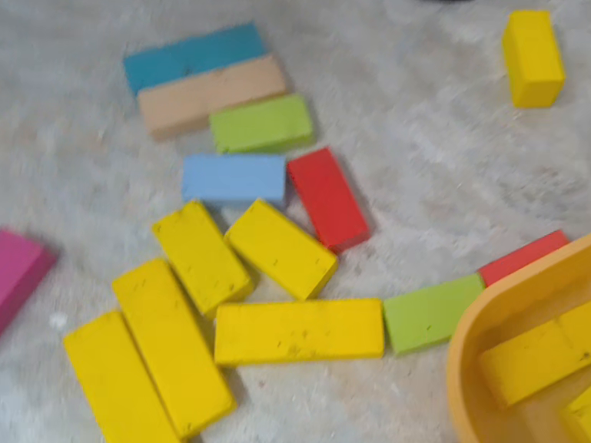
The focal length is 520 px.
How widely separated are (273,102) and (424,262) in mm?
142

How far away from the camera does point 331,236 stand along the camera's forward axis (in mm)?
313

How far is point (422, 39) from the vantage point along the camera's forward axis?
15.47 inches

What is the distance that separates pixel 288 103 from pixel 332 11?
0.102 metres

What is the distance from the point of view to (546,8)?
1.298ft

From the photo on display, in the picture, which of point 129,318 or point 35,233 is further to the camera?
point 35,233

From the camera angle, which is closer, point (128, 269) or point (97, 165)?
point (128, 269)

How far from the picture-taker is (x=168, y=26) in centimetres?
41.7

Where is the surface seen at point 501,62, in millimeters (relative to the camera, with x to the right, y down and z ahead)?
(158, -113, 376)

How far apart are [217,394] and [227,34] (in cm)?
23.4

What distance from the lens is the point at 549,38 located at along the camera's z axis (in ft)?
1.127

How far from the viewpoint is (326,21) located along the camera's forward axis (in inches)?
16.04

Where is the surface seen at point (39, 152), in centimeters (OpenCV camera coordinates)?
(-15.7, -4.0, 37.7)

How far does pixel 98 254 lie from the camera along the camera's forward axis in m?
0.342

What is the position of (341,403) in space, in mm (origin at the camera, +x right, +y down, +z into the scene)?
(27, 95, 286)

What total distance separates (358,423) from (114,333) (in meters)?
0.138

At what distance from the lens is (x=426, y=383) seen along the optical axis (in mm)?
283

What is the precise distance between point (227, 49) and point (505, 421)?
0.292m

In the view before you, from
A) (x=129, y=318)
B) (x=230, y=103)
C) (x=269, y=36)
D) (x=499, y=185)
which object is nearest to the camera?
(x=129, y=318)

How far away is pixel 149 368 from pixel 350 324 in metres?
0.108

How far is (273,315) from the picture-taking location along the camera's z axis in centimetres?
29.8

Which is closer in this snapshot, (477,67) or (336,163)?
(336,163)

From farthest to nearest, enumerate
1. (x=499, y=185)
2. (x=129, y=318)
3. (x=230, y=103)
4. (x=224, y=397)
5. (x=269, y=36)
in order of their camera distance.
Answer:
(x=269, y=36) > (x=230, y=103) > (x=499, y=185) > (x=129, y=318) > (x=224, y=397)
